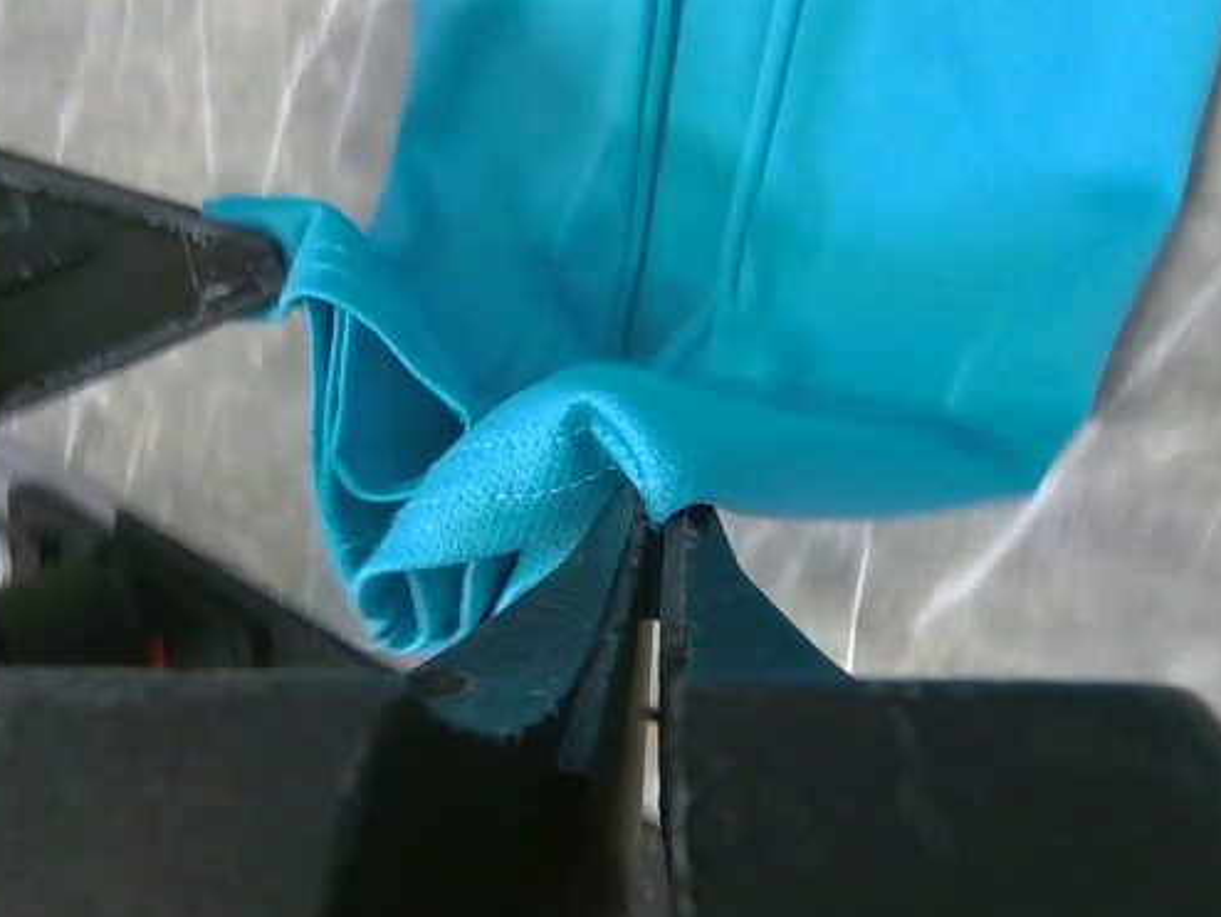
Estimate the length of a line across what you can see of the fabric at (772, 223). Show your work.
Actual size ≈ 20.1 cm
Opposite edges: (253, 223), (1170, 223)
Size in the image = 1170 - 253 = 917 px
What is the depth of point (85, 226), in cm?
19.9
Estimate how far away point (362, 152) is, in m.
0.337
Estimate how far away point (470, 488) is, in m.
0.152
